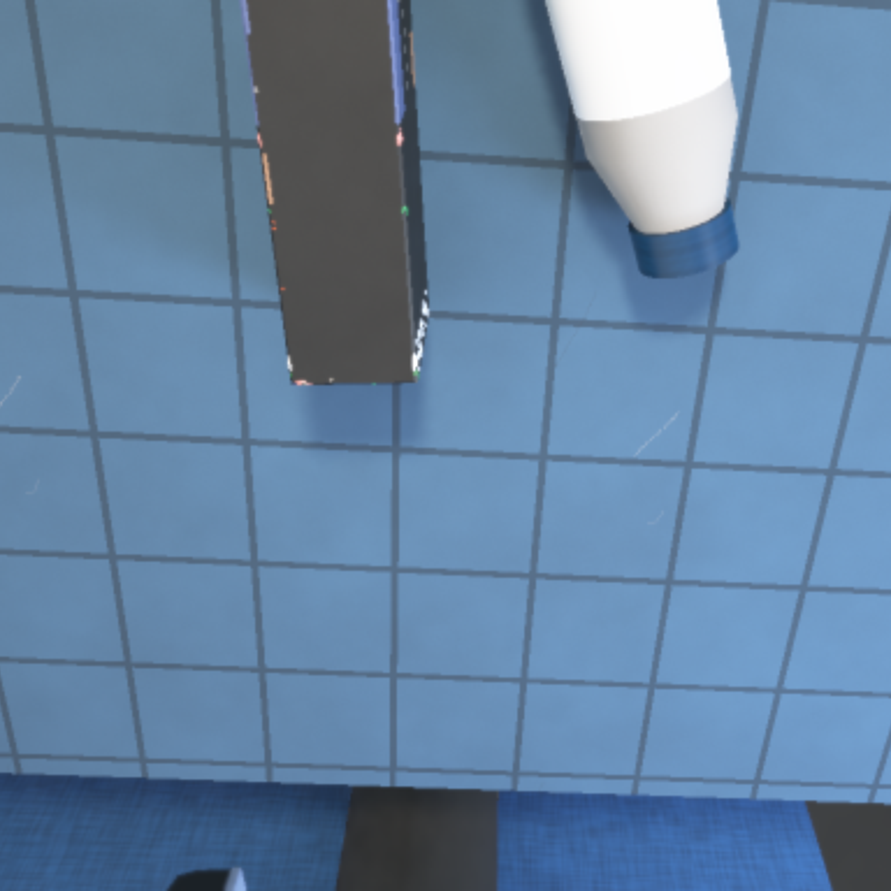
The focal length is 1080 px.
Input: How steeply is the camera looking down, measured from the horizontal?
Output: ~60°
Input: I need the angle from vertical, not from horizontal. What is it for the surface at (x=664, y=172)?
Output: ~69°
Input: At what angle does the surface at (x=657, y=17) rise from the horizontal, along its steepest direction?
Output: ~12°
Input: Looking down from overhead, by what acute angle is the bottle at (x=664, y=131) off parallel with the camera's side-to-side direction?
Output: ~72°
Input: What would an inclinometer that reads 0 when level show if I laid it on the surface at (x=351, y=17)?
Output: ~0°
